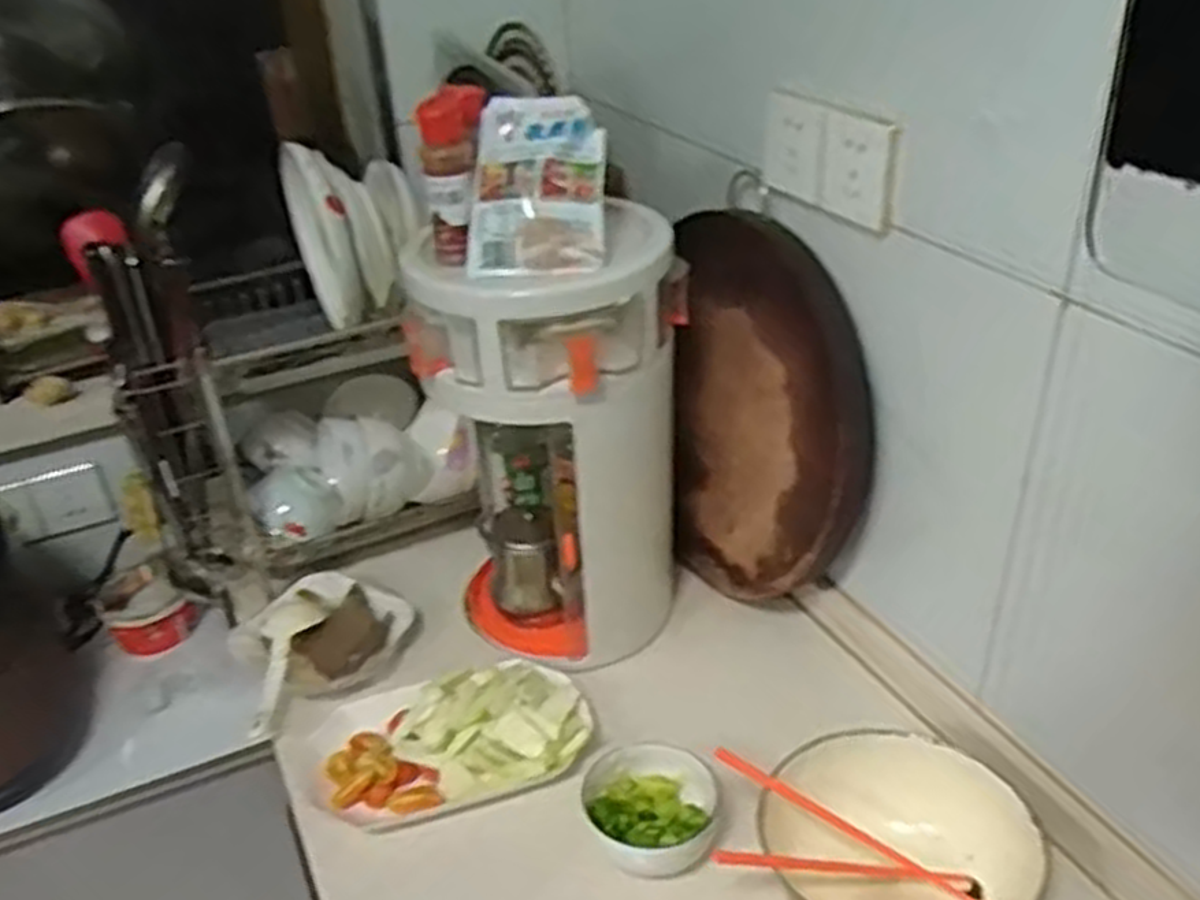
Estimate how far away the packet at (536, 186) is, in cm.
87.8
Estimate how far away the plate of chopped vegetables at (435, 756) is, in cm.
96.6
